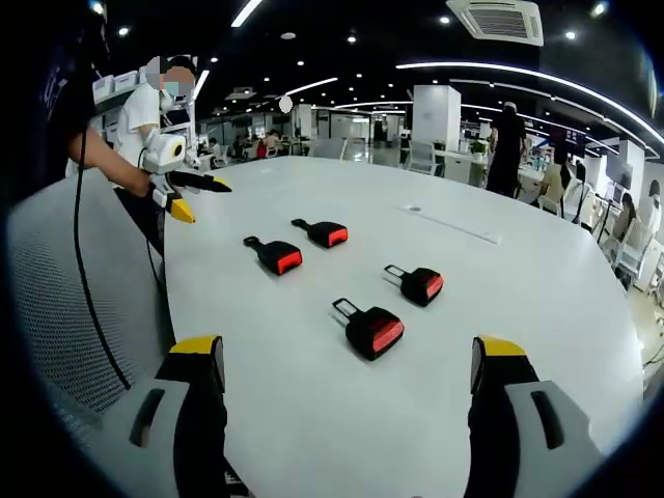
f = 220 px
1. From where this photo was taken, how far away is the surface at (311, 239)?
17.1 in.
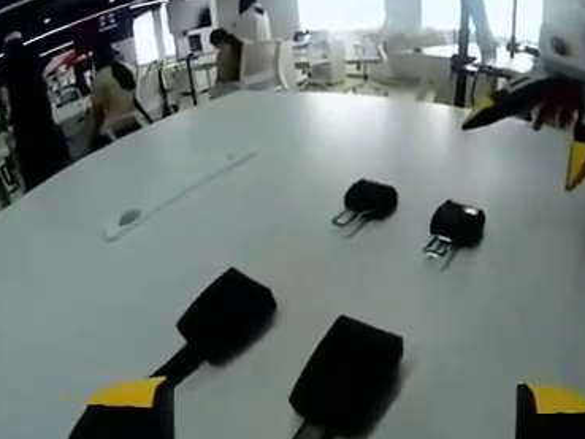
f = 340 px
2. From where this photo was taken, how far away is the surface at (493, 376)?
7.1 in.
